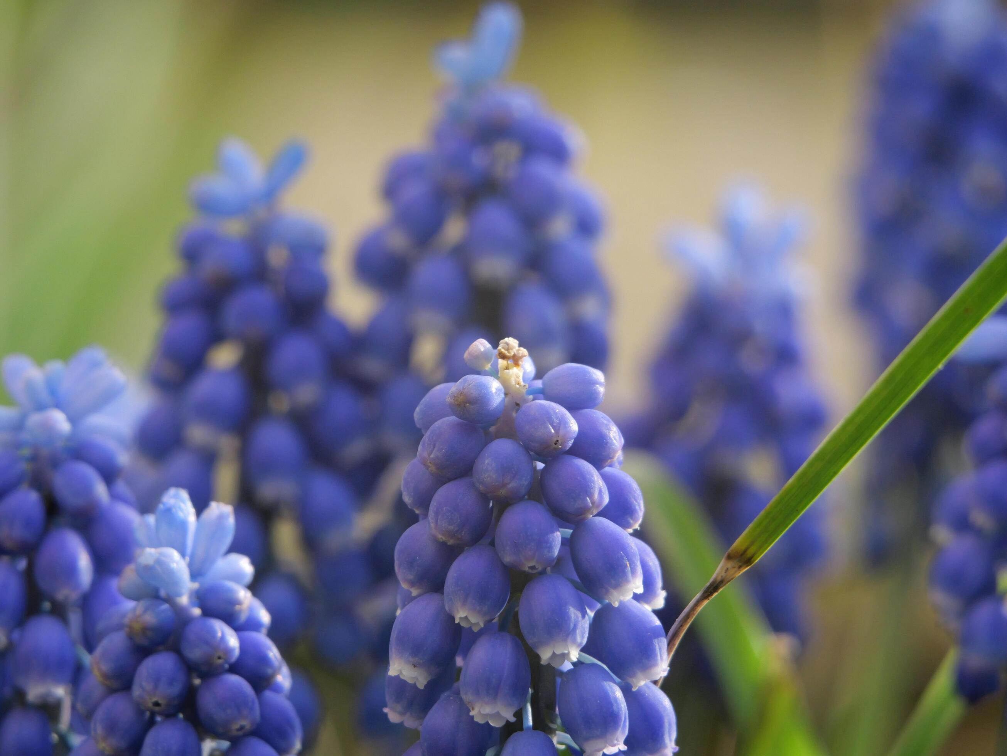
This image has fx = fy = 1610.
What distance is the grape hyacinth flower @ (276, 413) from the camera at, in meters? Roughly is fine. Its depth is about 0.14 meters.
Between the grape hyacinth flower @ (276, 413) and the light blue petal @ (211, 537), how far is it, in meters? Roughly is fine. 0.03 meters or so.
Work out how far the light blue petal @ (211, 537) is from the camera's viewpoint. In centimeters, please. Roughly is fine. I'd estimate 10 centimeters.
